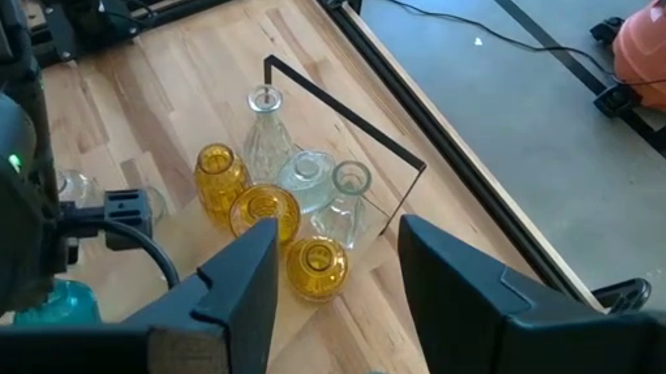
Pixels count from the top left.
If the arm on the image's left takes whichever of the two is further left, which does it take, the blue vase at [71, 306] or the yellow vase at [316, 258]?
The blue vase.
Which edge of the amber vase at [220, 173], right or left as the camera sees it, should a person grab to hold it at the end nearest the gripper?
Right.
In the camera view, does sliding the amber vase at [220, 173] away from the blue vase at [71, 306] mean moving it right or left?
Right.
